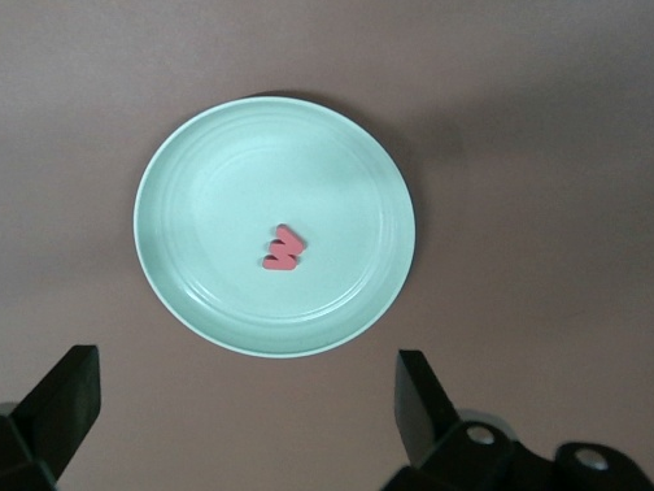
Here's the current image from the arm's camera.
true width of the round pale mint-green shallow plate (meters)	0.198
